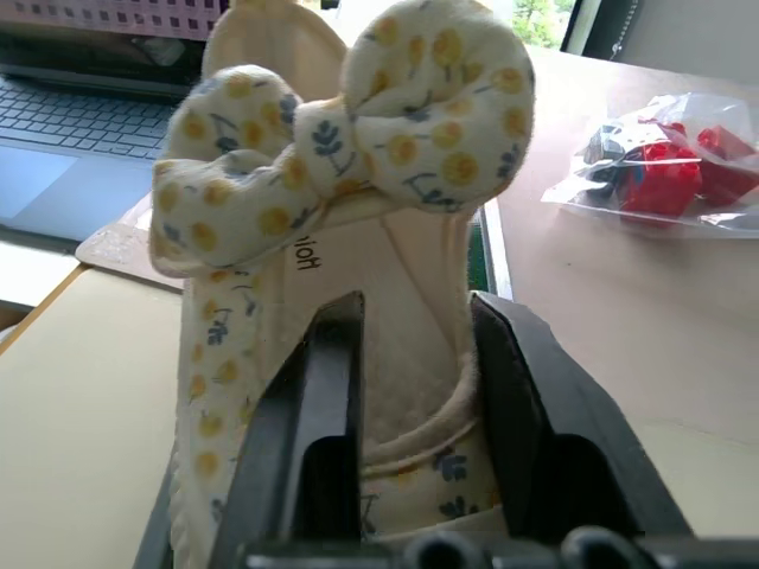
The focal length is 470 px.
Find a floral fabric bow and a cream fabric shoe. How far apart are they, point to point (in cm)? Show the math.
Floral fabric bow: pixel (425, 130), depth ≈ 7.2 cm
Cream fabric shoe: pixel (297, 204), depth ≈ 8.4 cm
Offset across the image ≈ 2.4 cm
Depth offset = 8.4 - 7.2 = 1.2 cm
Total distance = √(offset across the image² + depth offset²) = √(2.4² + 1.2²) = 2.7 cm
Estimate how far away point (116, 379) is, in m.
0.201
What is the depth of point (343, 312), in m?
0.087
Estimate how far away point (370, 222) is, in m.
0.098
